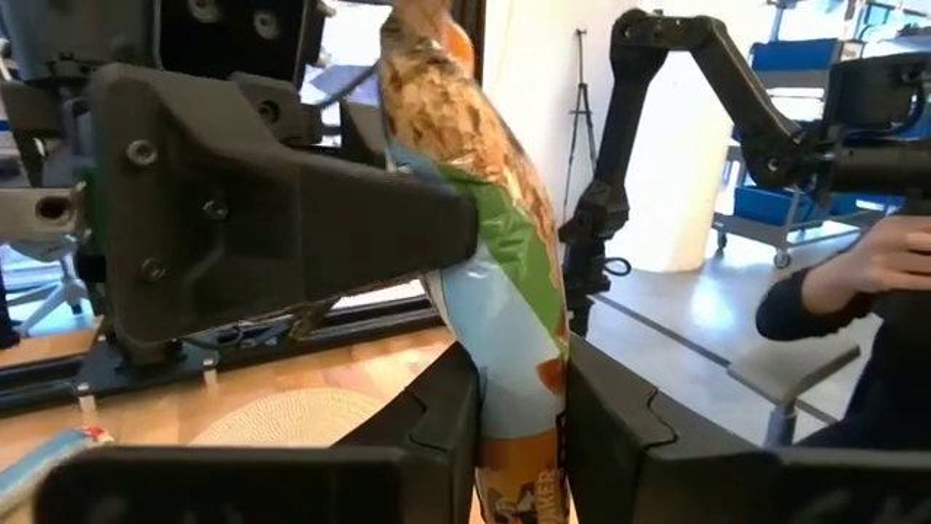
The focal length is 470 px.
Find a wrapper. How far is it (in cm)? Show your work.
Position in the image: (499, 297)
Opposite edges: (426, 275), (556, 242)
Size in pixels = √((556 − 426)² + (275 − 242)²) = 134 px
Physical size ≈ 2.6 cm
Depth = focal length × physical size / size in pixels = 470 × 2.6 / 134 = 9.1 cm
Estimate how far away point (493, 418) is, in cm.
6.8
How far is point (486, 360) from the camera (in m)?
0.084
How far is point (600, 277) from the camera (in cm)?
79.6
